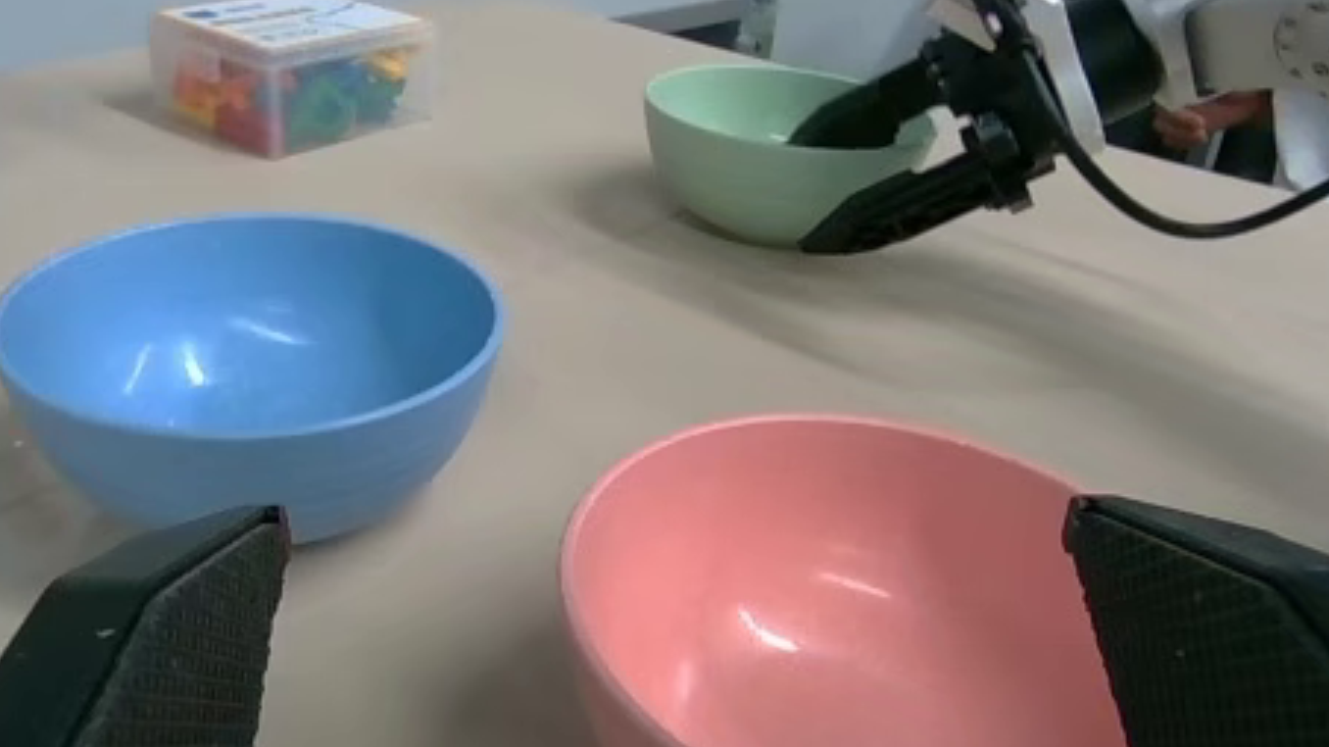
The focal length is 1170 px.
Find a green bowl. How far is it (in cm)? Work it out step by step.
Pixel: (792, 192)
Edges: (654, 155), (924, 155)
Apparent size = 924 − 654 = 270 px
Physical size ≈ 11.3 cm
Depth = focal length × physical size / apparent size = 1170 × 11.3 / 270 = 49.0 cm
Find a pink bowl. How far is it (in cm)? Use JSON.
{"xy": [845, 686], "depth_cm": 27.5}
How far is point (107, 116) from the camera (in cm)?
63.1
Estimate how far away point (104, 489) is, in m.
0.28
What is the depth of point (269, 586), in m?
0.10
